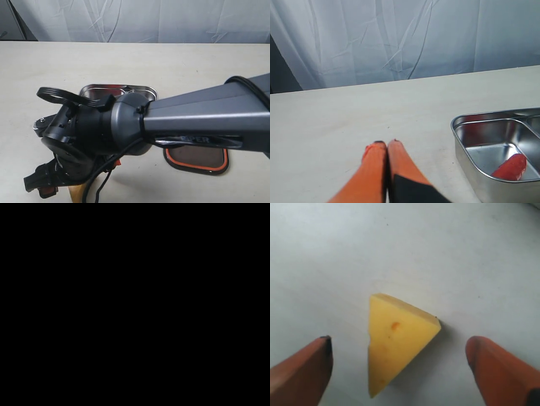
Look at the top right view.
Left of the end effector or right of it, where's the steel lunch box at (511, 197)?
right
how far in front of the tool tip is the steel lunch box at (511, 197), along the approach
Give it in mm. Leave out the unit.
133
